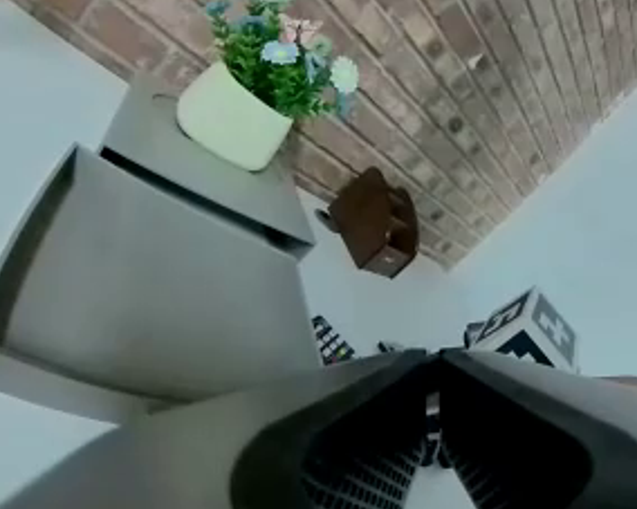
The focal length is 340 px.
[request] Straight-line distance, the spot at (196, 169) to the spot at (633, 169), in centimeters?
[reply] Around 103.0 centimeters.
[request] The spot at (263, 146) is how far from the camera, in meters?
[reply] I'd estimate 0.392 meters.
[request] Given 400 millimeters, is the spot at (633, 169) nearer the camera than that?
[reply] No.
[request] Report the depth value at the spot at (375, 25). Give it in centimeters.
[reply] The spot at (375, 25) sits about 43.8 centimeters away.
